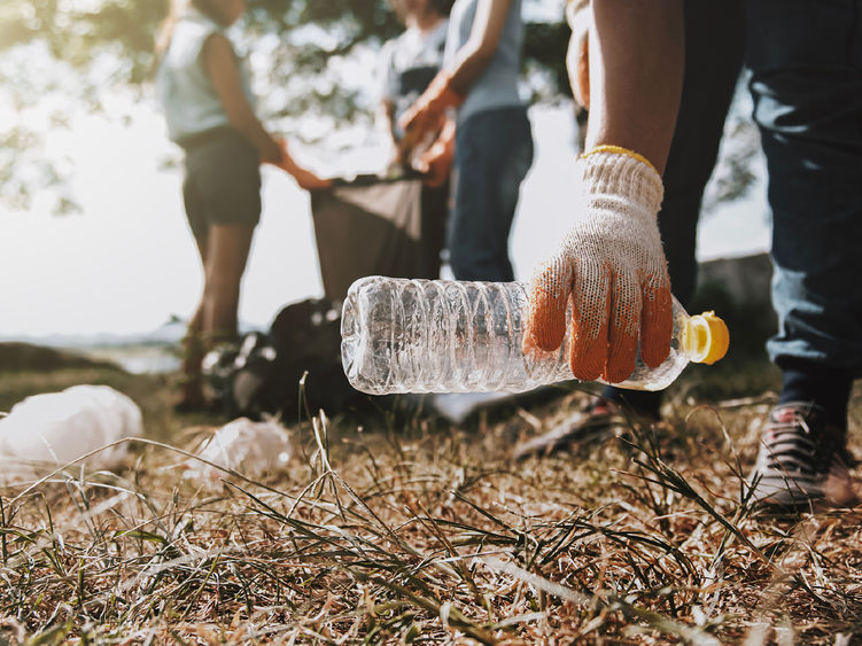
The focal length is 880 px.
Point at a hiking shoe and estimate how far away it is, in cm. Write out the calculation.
Pixel: (581, 429)
Edge pixels: (512, 453), (651, 415)
Apparent size = √((651 - 512)² + (453 - 415)²) = 144 px
Physical size ≈ 18.3 cm
Distance = focal length × physical size / apparent size = 880 × 18.3 / 144 = 111.8 cm
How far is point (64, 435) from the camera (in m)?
1.072
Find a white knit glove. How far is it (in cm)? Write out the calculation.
Pixel: (607, 272)
Edge pixels: (591, 380), (623, 148)
Apparent size = √((623 - 591)² + (380 - 148)²) = 234 px
Physical size ≈ 18.4 cm
Distance = focal length × physical size / apparent size = 880 × 18.4 / 234 = 69.2 cm
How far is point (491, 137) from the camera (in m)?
1.601
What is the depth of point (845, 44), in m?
0.891
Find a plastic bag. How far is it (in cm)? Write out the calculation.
Pixel: (242, 451)
Edge pixels: (187, 466), (289, 440)
Apparent size = √((289 - 187)² + (466 - 440)²) = 105 px
Physical size ≈ 12.6 cm
Distance = focal length × physical size / apparent size = 880 × 12.6 / 105 = 105.6 cm
